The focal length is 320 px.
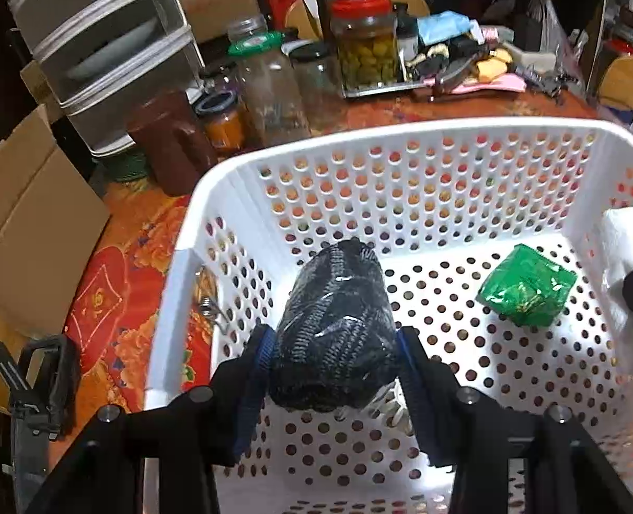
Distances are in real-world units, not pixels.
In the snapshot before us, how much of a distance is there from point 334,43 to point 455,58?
182 mm

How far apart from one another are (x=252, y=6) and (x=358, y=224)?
741mm

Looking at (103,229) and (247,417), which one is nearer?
(247,417)

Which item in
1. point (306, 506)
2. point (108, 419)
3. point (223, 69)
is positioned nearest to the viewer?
point (108, 419)

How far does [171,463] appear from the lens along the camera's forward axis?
5.4 cm

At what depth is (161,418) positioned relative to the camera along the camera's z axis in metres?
0.07

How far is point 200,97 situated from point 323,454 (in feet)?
1.42

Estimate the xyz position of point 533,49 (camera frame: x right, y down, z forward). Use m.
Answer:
(0.390, -0.378, 0.392)

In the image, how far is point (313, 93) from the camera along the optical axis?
357 mm

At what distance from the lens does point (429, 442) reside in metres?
0.07

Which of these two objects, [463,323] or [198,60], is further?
[198,60]

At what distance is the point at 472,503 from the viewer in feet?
0.14

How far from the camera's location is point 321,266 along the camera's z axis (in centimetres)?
12.3

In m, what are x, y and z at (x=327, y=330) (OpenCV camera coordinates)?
(0.003, 0.023, 0.100)

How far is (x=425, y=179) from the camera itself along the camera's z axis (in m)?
0.20

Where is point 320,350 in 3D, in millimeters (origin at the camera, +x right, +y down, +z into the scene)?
(1, 29, 96)

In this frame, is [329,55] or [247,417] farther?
[329,55]

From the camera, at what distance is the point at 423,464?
0.539 feet

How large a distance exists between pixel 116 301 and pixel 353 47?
17.30 inches

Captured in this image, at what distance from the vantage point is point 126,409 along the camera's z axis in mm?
234

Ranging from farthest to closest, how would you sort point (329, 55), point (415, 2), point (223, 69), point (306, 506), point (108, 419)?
point (415, 2), point (223, 69), point (329, 55), point (306, 506), point (108, 419)

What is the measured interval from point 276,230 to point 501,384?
7.54 inches

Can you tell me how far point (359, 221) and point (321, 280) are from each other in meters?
0.12
